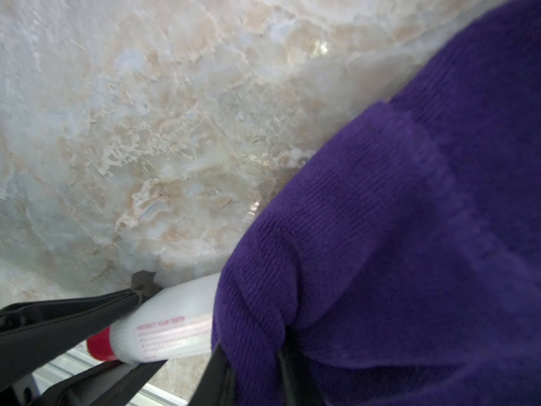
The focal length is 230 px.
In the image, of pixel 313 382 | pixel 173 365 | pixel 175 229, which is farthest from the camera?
pixel 173 365

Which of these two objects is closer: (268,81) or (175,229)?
(268,81)

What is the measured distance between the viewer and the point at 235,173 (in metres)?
0.100

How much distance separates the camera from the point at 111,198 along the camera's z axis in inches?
4.69

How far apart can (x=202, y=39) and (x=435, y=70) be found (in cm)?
7.8

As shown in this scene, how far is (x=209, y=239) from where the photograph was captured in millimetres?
116

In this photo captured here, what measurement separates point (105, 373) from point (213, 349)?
0.091 metres

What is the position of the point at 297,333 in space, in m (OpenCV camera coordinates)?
(0.009, 0.044, 0.083)

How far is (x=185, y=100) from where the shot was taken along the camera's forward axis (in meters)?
0.093

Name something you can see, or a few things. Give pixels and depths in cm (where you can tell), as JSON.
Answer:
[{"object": "tube", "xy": [166, 326], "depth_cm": 11.3}, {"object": "cloth", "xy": [424, 245]}, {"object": "red cap", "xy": [98, 345], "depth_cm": 12.4}]

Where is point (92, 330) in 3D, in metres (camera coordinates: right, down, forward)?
(-0.085, 0.056, 0.105)

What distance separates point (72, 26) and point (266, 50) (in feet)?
0.272

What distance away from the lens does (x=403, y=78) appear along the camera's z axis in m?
0.076

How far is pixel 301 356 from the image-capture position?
76 mm

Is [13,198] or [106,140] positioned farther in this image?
[13,198]

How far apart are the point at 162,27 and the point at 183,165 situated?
5.0 centimetres

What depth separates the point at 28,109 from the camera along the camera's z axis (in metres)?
0.110

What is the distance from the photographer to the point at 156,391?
0.593ft
